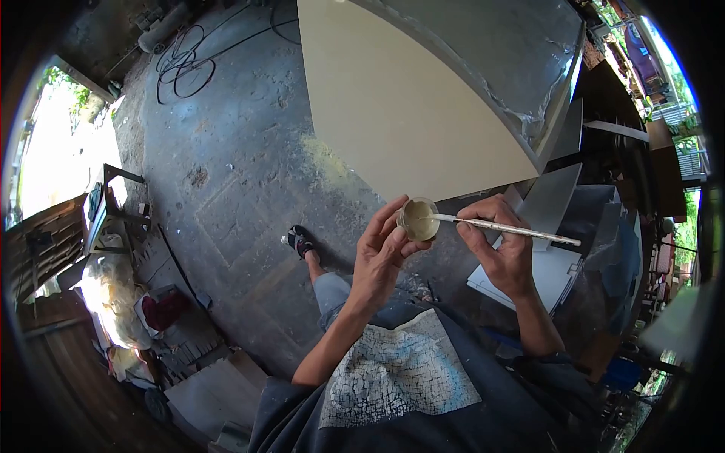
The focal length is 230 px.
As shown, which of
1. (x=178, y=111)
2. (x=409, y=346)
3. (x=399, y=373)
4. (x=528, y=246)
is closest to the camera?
(x=528, y=246)

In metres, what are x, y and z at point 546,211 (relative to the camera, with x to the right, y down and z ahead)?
(1.122, -0.114, 1.088)

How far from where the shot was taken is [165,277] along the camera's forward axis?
3.897ft

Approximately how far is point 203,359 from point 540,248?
2.328 metres

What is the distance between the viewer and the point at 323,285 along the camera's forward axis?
0.790 metres

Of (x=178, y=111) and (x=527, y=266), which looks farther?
(x=178, y=111)

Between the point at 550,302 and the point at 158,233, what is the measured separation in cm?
248.0

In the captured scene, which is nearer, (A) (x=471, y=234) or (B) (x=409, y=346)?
(A) (x=471, y=234)

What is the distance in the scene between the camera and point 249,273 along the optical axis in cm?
125.9

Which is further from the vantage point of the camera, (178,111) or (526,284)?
(178,111)

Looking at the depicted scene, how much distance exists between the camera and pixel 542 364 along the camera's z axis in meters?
0.221

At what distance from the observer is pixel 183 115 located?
119.7cm

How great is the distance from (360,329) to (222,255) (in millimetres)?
1263

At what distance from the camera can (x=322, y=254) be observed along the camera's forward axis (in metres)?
1.306

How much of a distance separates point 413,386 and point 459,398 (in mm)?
64

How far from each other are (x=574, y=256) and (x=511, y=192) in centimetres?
70.4

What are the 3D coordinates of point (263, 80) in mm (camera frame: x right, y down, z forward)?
(-706, -1064, 1273)

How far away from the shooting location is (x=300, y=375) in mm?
329

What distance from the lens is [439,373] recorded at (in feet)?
0.829

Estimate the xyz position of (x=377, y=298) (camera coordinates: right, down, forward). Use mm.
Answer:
(21, 94, 312)

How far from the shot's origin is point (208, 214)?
1228 mm

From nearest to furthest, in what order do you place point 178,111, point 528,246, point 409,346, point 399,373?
point 528,246 → point 399,373 → point 409,346 → point 178,111

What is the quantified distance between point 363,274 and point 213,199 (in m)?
1.368
